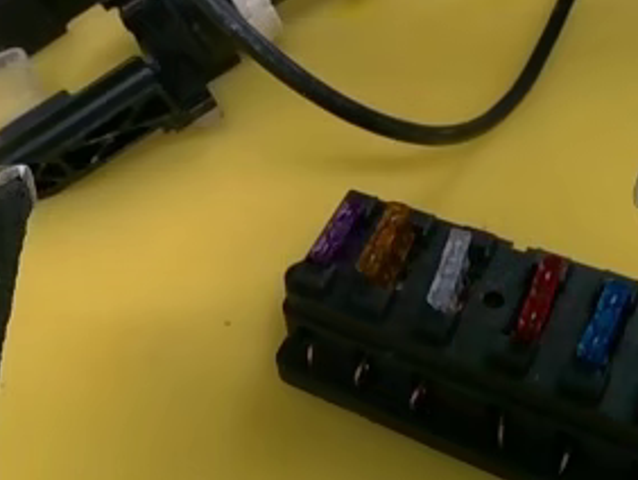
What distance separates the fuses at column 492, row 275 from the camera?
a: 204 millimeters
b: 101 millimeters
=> a
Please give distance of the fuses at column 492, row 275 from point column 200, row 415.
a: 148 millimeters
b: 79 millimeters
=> b
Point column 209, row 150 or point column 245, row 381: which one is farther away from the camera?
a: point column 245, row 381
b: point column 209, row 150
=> b
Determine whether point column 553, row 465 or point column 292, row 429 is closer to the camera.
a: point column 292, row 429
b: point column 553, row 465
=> b
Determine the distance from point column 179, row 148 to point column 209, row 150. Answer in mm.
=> 10 millimeters
